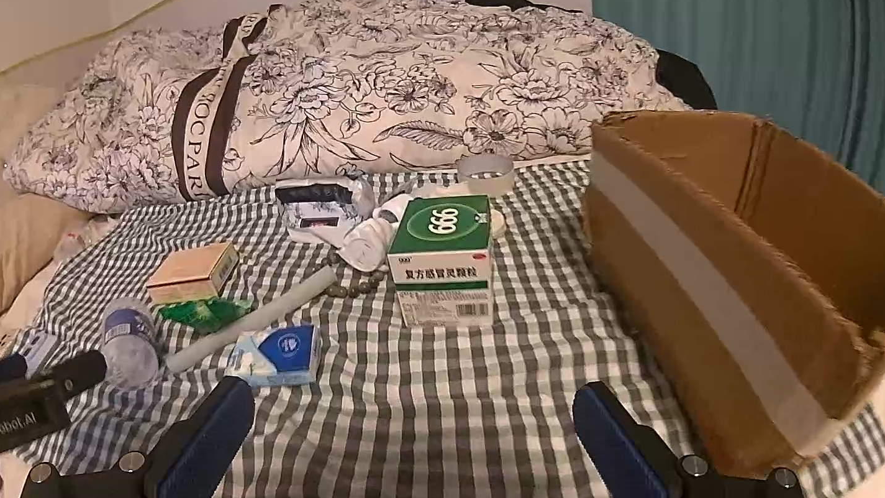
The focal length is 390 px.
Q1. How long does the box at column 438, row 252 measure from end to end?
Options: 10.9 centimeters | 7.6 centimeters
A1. 10.9 centimeters

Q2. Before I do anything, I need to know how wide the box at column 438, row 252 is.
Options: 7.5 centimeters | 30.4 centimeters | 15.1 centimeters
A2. 7.5 centimeters

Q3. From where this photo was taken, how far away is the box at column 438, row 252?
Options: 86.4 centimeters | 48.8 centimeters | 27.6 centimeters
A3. 27.6 centimeters

